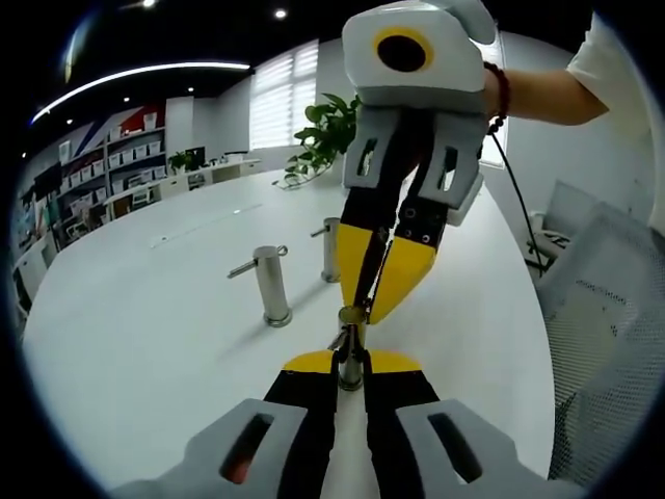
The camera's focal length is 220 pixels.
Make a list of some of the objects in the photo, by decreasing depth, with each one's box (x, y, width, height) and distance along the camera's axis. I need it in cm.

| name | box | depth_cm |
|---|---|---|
| white window blind | [249, 41, 70, 109] | 272.1 |
| green potted plant | [168, 152, 25, 23] | 226.6 |
| green potted plant | [285, 94, 75, 91] | 68.4 |

